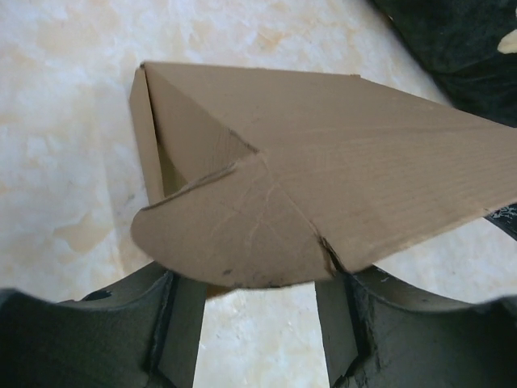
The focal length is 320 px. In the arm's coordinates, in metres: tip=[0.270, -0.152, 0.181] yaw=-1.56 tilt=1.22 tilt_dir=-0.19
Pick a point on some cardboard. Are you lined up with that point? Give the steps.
Cardboard: at (345, 201)
Spot straight below the gripper: (264, 235)
Gap right in the image ≈ 0.016 m
Gap up in the image ≈ 0.009 m
Image right, in the arm's axes = (cos(yaw), sin(yaw)) = (cos(-1.56), sin(-1.56)) = (0.011, -1.000)
Image up, in the arm's axes = (-sin(yaw), cos(yaw)) = (1.000, 0.011)
Move = gap right × image right + gap up × image up = 0.016 × (0.011, -1.000) + 0.009 × (1.000, 0.011) = (0.009, -0.016) m
Target = tip + move = (0.270, -0.152) + (0.009, -0.016) = (0.279, -0.168) m
Length of the move = √(0.009² + (-0.016)²) = 0.018 m
Lined up (within 0.02 m)? 0.018 < 0.02, so yes
